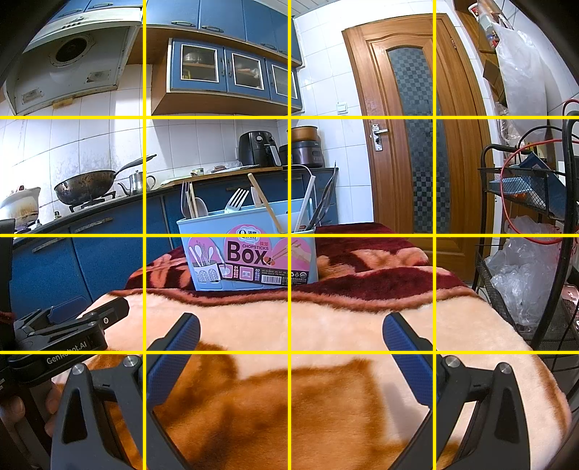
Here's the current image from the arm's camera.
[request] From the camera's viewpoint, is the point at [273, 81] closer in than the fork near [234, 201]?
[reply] No
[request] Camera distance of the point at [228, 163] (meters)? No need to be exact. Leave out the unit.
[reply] 1.4
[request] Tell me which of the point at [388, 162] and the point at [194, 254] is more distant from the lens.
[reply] point at [388, 162]
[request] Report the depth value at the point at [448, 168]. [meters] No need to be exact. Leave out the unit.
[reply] 1.0
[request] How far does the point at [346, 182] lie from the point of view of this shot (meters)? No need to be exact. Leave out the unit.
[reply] 1.5
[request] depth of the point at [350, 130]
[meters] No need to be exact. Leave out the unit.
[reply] 1.4
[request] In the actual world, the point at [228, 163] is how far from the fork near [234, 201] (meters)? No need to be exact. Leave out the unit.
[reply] 1.3
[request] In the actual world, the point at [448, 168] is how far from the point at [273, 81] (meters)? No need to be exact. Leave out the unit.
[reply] 1.3
